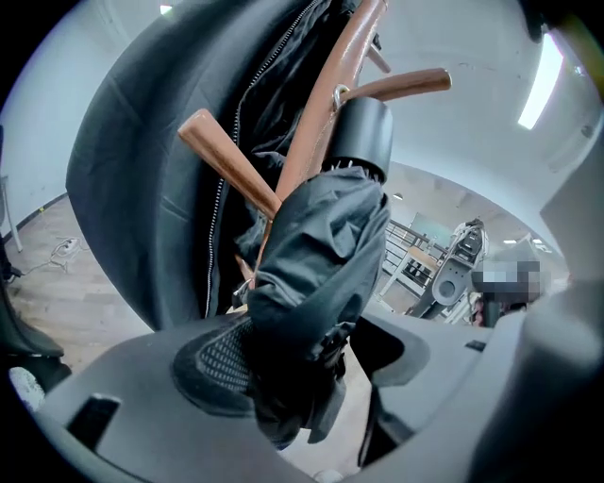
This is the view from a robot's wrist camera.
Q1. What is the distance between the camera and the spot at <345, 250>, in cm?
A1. 6.8 cm

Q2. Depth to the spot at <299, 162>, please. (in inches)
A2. 4.3 in

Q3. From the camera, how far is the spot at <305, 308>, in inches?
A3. 2.6 in

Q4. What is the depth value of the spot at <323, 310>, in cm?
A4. 6.5 cm

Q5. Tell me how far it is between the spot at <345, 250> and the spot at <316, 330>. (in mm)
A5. 44 mm

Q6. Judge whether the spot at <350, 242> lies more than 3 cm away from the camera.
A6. yes

